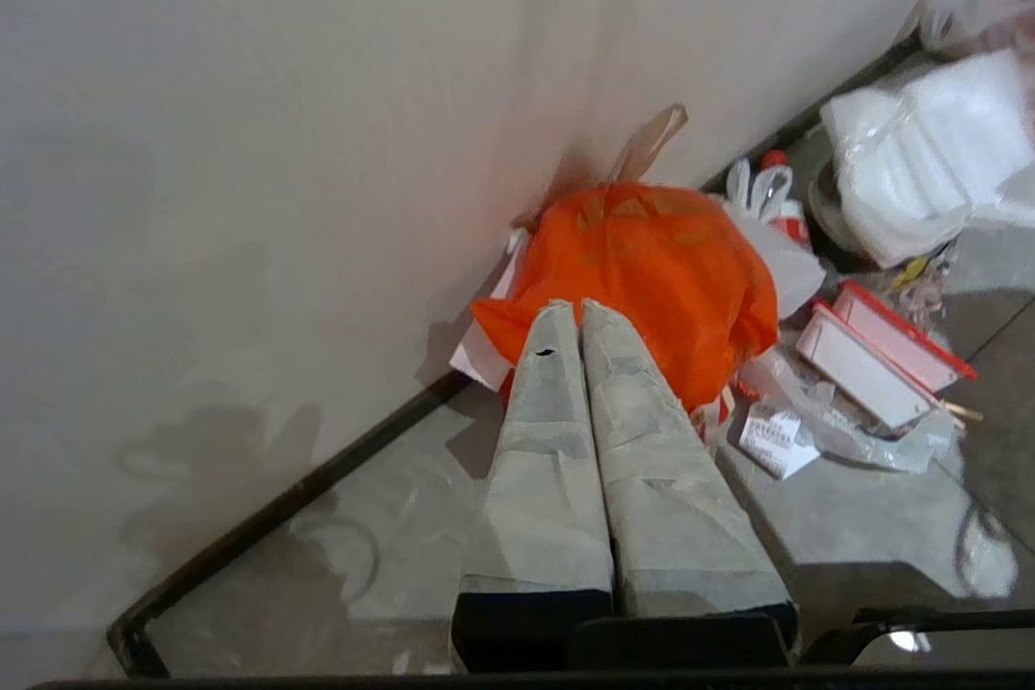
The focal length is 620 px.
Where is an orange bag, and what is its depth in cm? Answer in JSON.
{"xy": [638, 247], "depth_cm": 48.3}
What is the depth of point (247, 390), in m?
0.48
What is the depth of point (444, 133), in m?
0.40
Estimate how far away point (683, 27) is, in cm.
49.4
